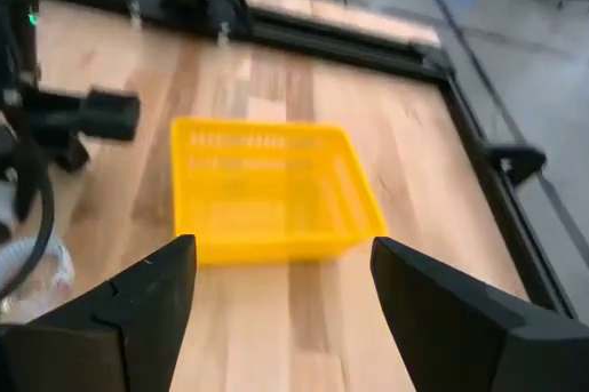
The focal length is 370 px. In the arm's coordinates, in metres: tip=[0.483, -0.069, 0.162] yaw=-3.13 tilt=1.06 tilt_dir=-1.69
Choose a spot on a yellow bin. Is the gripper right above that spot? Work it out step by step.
Yellow bin: pixel (276, 202)
Going straight down, the gripper lands at: (206, 382)
Gap right in the picture ~ 0.054 m
Gap up in the picture ~ 0.150 m
Picture right, in the arm's axes = (cos(yaw), sin(yaw)) = (cos(-3.13), sin(-3.13)) = (-1.000, -0.012)
Picture up, in the arm's axes = (-sin(yaw), cos(yaw)) = (0.012, -1.000)
Move = gap right * picture right + gap up * picture up = 0.054 * (-1.000, -0.012) + 0.150 * (0.012, -1.000) = (-0.052, -0.151) m
New position = tip + move = (0.483, -0.069) + (-0.052, -0.151) = (0.431, -0.220) m
Distance to move = sqrt((-0.052)**2 + (-0.151)**2) = 0.160 m
Lined up (within 0.02 m)? 0.160 >= 0.02, so no
